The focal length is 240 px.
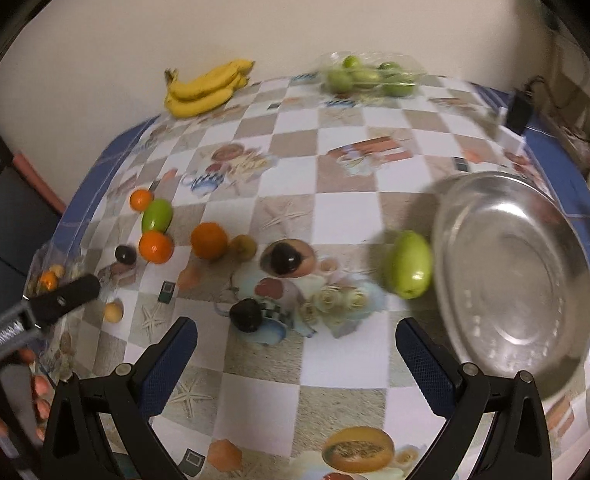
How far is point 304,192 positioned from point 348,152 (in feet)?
0.263

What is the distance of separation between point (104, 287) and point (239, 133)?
0.317 m

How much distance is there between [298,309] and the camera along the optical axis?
0.188 meters

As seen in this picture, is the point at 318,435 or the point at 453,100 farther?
the point at 453,100

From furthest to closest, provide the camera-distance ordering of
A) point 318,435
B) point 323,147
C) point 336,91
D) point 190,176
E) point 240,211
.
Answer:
point 336,91 > point 190,176 > point 323,147 > point 240,211 > point 318,435

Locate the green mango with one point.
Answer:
(409, 270)

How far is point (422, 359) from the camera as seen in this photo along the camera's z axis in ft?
0.242

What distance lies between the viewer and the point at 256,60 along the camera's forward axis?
1.388ft

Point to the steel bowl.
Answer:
(515, 272)

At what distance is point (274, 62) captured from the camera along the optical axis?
426mm

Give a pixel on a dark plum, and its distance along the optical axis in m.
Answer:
(246, 315), 0.176 m

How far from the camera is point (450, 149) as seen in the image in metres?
0.243

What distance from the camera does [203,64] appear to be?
42.0 centimetres

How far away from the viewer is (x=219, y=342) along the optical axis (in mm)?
186

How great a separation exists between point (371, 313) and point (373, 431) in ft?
0.314

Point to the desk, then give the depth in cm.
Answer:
[345, 202], 23.3 cm

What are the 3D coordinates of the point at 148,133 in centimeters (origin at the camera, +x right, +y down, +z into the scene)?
(-37.6, -27.9, 47.7)

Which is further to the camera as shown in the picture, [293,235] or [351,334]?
[293,235]

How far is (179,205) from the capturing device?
291mm

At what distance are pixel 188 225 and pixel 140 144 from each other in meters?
0.382

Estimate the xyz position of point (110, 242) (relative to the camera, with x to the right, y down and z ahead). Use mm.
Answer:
(-301, 0, 298)
